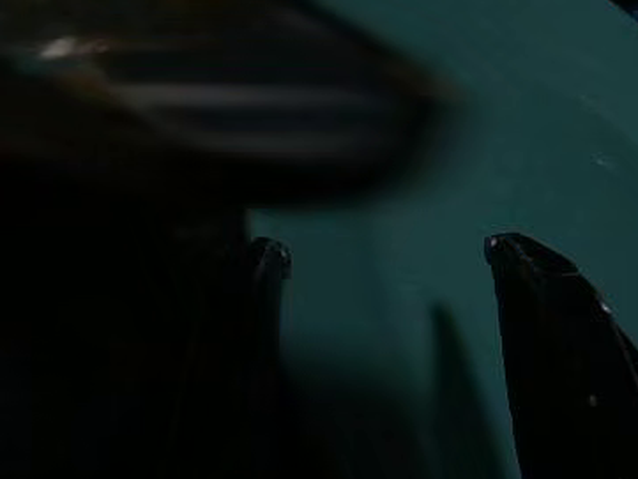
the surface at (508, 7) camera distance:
200 mm
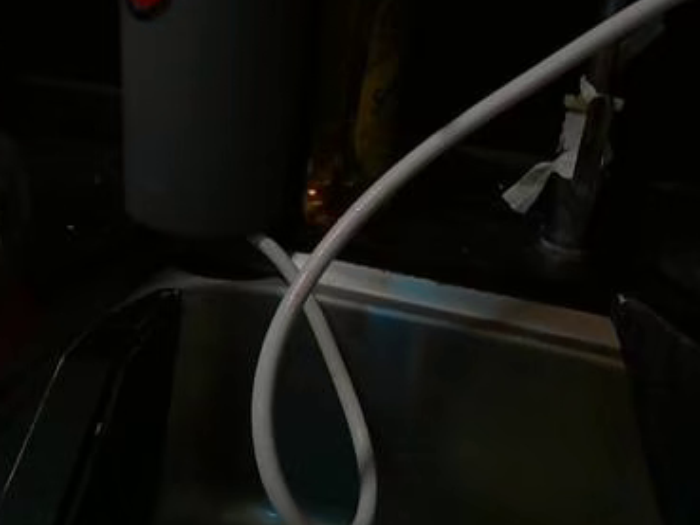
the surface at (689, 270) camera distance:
505 mm
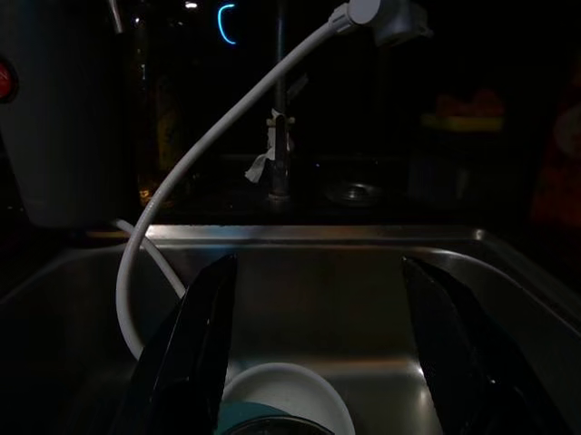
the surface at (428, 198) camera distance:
491 mm
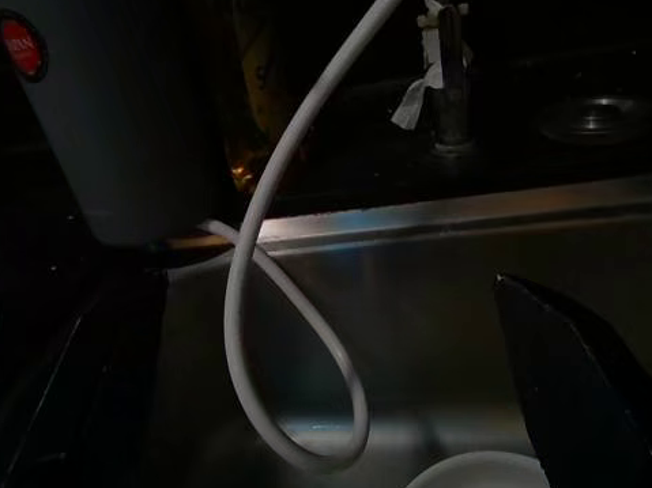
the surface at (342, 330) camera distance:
429 mm
